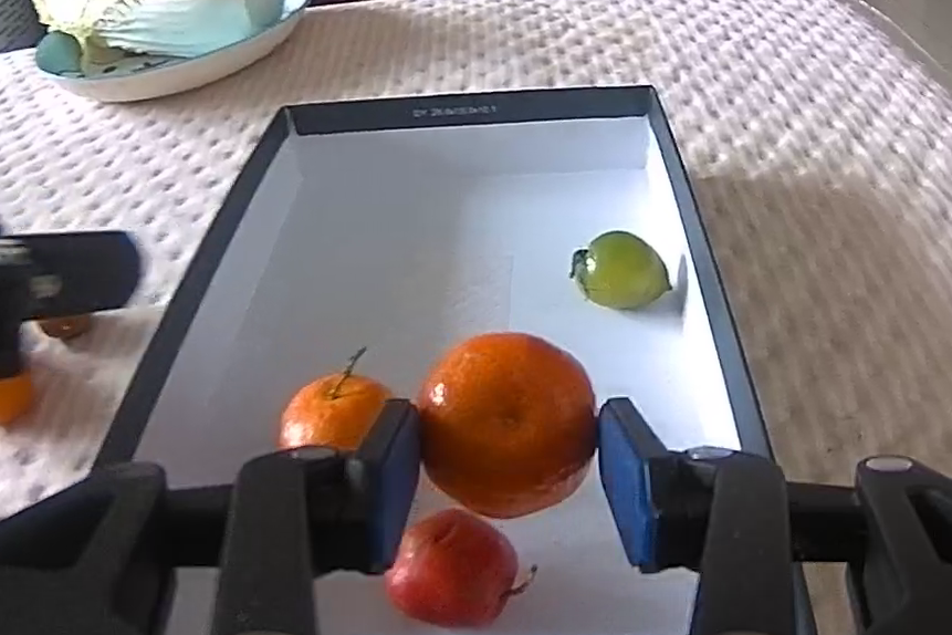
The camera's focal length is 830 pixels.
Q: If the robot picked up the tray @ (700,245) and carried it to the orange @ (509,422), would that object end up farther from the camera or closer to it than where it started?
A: Closer
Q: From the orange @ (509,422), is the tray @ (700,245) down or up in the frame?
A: Up
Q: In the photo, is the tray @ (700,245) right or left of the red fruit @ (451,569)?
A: Right
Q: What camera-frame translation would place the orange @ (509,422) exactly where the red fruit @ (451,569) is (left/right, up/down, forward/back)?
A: 13 millimetres left, 48 millimetres down, 46 millimetres forward
